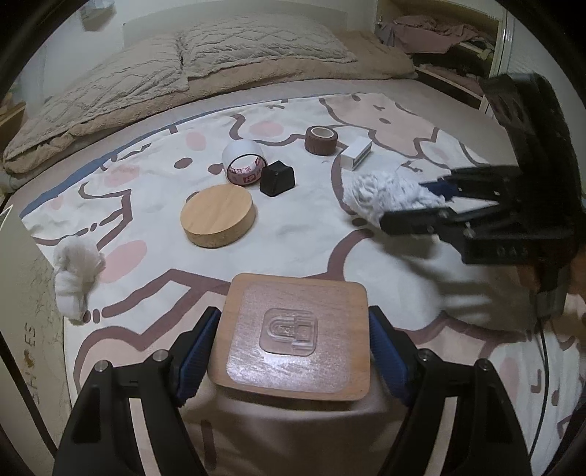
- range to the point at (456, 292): 145 millimeters
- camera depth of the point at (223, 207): 183 millimeters
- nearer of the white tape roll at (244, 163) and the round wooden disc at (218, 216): the round wooden disc
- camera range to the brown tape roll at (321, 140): 250 millimeters
